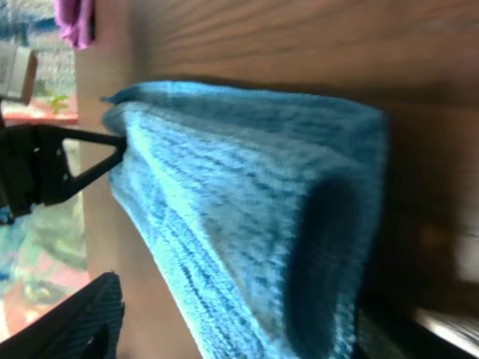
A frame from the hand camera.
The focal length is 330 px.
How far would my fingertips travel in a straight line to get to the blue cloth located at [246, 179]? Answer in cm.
3.5 cm
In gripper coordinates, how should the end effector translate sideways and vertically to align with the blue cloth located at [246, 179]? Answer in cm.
0.8 cm to the right / 3.1 cm up
